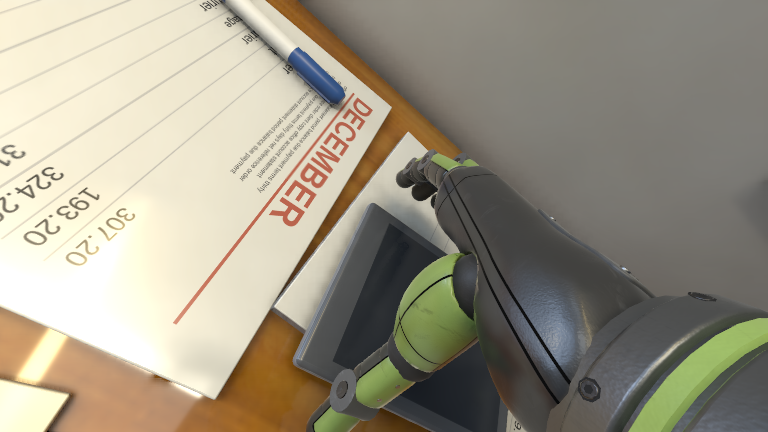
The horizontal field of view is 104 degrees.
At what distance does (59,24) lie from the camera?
18.2cm

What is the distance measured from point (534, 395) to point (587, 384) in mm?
14

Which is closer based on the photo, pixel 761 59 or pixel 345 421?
pixel 345 421

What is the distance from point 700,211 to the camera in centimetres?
31.0

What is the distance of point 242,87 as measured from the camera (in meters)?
0.23

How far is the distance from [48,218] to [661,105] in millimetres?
424

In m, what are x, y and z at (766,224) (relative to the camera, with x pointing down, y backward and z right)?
(0.008, -0.294, 0.369)

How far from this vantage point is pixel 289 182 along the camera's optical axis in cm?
22.3

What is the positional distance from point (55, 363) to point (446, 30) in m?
0.34

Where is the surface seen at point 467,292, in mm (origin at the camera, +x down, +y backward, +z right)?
(23, -93, 26)

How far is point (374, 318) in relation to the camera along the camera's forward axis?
0.660 feet

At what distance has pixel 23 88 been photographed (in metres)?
0.16

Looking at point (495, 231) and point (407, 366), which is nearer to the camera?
point (495, 231)

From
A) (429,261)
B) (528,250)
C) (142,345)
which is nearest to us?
(528,250)

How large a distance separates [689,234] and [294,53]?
1.454 feet

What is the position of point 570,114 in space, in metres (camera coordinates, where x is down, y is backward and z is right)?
(-0.097, -0.291, 0.178)

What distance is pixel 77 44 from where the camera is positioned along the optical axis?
18.3 cm

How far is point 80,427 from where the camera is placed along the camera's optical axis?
0.13m

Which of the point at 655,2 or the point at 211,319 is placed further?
the point at 655,2

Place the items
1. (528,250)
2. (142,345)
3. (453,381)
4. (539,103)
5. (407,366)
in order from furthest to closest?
(539,103) > (453,381) > (142,345) > (407,366) > (528,250)

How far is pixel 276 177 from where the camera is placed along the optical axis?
21.9cm

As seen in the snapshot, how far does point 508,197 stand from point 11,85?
0.25 metres

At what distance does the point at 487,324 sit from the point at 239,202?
0.570 ft
